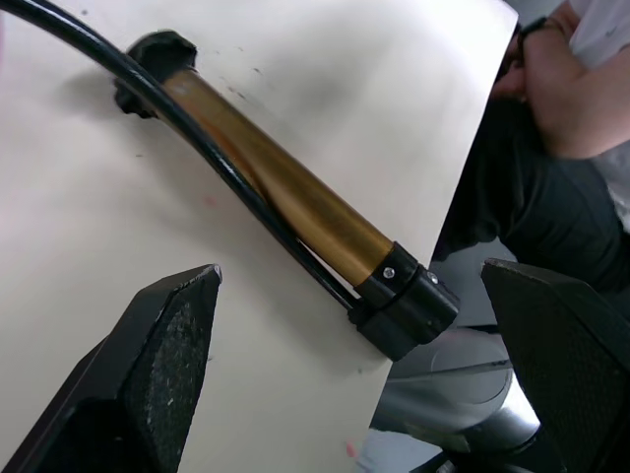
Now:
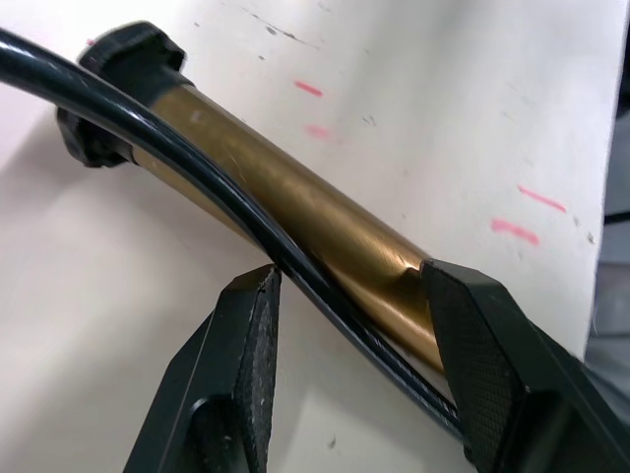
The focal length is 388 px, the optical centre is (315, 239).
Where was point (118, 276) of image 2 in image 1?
[75, 207]
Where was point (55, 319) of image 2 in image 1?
[17, 222]
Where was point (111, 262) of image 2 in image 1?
[73, 197]
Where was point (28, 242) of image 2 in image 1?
[12, 168]
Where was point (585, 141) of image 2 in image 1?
[424, 214]
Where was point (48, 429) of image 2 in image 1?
out of view
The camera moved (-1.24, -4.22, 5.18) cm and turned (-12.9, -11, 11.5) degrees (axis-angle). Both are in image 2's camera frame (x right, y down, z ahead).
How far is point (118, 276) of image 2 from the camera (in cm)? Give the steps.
Match in image 1: (75, 207)
Lens distortion: small
With the camera's turn undone = (75, 207) rotated by (12.9, 11, -11.5) degrees = (153, 163)
Parallax in y = 163 − 276 = -113 px
Pixels from centre = 163 − 239 = -76 px
Depth = (focal length × move down − pixels from centre × move ahead) ÷ parallax = (388 × (-4.22) − (-76) × 5.18) ÷ (-113) = (-1637.36 − (-393.68)) ÷ (-113) = -1243.68 ÷ (-113) = 11.0 cm
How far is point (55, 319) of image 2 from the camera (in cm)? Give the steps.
Match in image 1: (17, 222)
Lens distortion: small
With the camera's turn undone = (17, 222) rotated by (12.9, 11, -11.5) degrees = (111, 188)
Parallax in y = 188 − 319 = -131 px
Pixels from centre = 188 − 239 = -51 px
Depth = (focal length × move down − pixels from centre × move ahead) ÷ parallax = (388 × (-4.22) − (-51) × 5.18) ÷ (-131) = (-1637.36 − (-264.18)) ÷ (-131) = -1373.18 ÷ (-131) = 10.5 cm
